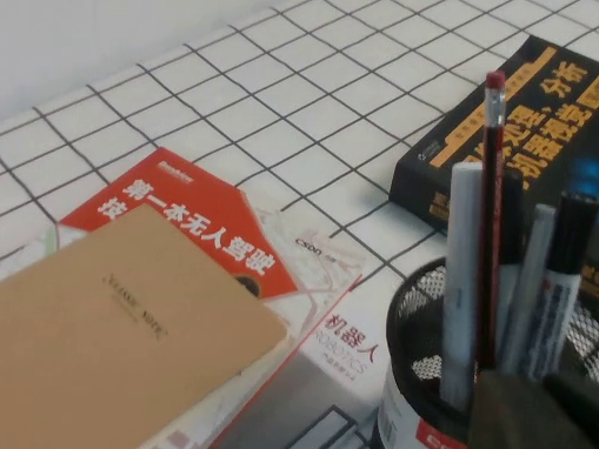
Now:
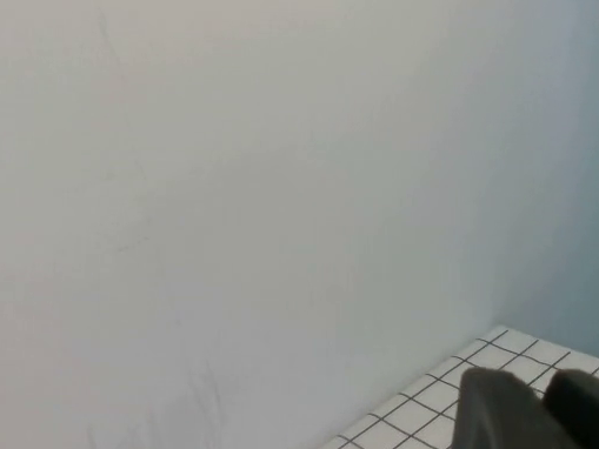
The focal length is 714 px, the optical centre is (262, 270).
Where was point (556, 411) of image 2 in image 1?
on the gripper
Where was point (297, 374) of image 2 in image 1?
out of view
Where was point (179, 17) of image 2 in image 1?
out of view
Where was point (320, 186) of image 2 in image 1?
out of view
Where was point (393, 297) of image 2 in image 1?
out of view
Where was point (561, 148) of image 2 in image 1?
out of view
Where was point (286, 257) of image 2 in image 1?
out of view
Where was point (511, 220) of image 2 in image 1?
out of view
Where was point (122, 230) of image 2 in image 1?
out of view
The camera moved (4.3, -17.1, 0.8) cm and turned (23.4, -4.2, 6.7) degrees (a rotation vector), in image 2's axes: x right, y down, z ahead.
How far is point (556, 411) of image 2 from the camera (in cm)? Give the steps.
In image 1: it moves with the camera, so can't triangulate
Depth ≈ 10.5 cm
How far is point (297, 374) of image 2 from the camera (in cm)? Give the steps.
In image 1: out of view, so can't triangulate
Depth ≈ 70.3 cm
